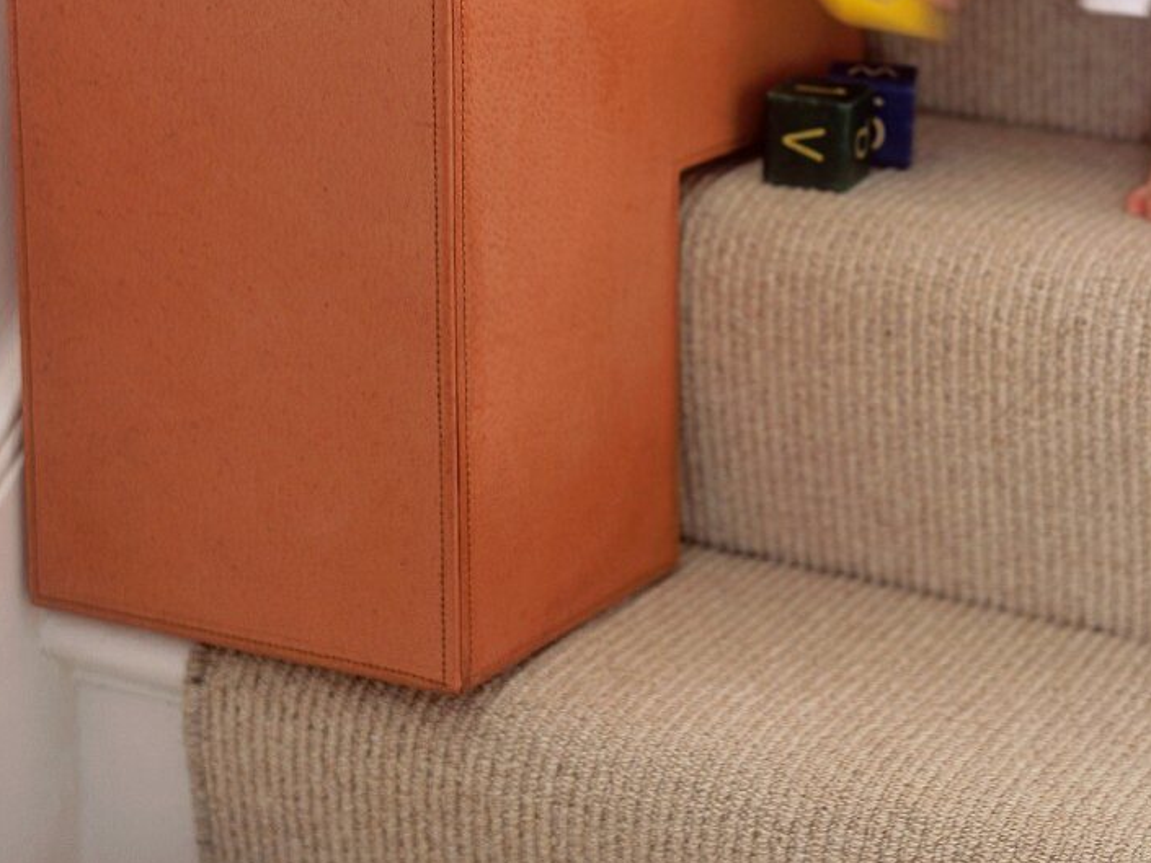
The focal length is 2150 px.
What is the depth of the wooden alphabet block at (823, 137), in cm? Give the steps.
Edge pixels: (816, 80), (816, 191)
True size ≈ 6.4 cm
Apparent size = 191 - 80 = 111 px
Distance = focal length × true size / apparent size = 2150 × 6.4 / 111 = 124.0 cm
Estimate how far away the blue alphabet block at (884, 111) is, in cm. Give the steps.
Edge pixels: (874, 61), (874, 168)
True size ≈ 6.4 cm
Apparent size = 168 - 61 = 107 px
Distance = focal length × true size / apparent size = 2150 × 6.4 / 107 = 128.6 cm
